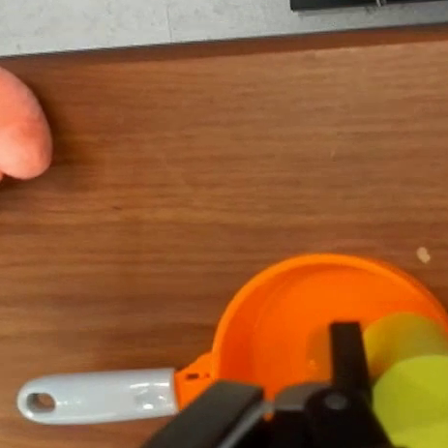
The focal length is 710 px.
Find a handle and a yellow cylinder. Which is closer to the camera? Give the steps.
Handle: at (114, 396), depth ≈ 26.9 cm
Yellow cylinder: at (436, 410), depth ≈ 15.5 cm
Compare the depths: 15.5 < 26.9
Answer: yellow cylinder
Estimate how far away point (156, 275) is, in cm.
28.7
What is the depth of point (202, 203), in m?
0.276
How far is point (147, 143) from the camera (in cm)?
27.5
